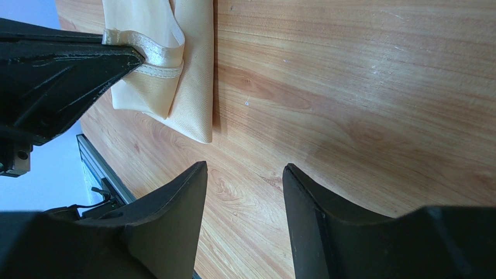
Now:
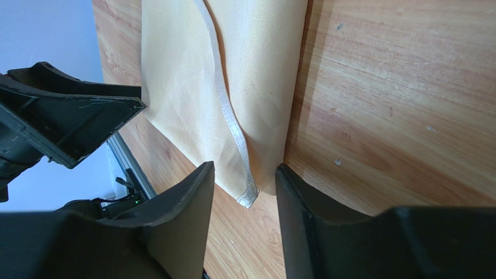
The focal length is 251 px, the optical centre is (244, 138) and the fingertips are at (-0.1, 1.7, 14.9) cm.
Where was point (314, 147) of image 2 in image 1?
[232, 98]
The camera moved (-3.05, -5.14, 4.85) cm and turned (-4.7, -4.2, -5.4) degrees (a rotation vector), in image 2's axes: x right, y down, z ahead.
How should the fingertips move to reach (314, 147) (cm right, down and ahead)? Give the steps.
In image 1: (232, 98)
Lens distortion: small
With the camera's turn undone = (232, 98) rotated by (4.7, 4.2, 5.4) degrees = (255, 76)
Shift in y = 76 - 147 = -71 px
Pixels from centre = 76 - 138 = -62 px
Depth = (focal length * move down - pixels from centre * move ahead) / shift = (251 * (-5.14) - (-62) * 4.85) / (-71) = (-1290.14 - (-300.7)) / (-71) = -989.44 / (-71) = 13.9 cm
Right of the camera = (x - centre x) * depth / focal length = (314 - 244) * 13.9 / 251 = 3.9 cm
Down from the camera = (y - centre y) * depth / focal length = (147 - 138) * 13.9 / 251 = 0.5 cm
Offset = (right, down, depth) - fingertips = (3.9, 0.5, 13.9) - (-0.1, 1.7, 14.9) = (4.0, -1.2, -1.0) cm
Would the fingertips close on that exact spot? maybe
